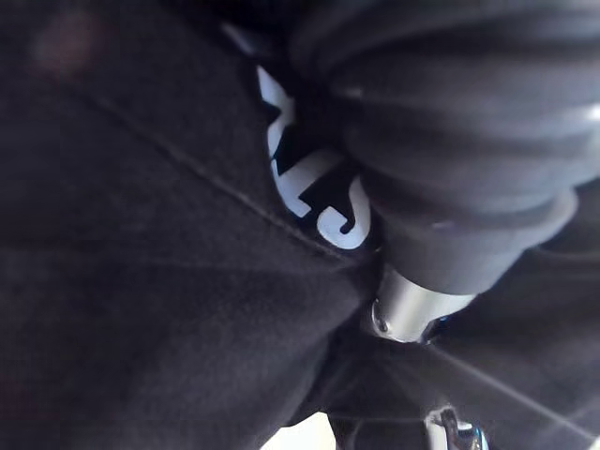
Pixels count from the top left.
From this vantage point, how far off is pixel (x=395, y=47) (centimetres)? 5.0
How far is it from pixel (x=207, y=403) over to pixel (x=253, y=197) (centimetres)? 4.8
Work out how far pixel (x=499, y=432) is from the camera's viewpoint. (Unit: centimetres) 10.0
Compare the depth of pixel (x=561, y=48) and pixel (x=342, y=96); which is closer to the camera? pixel (x=561, y=48)
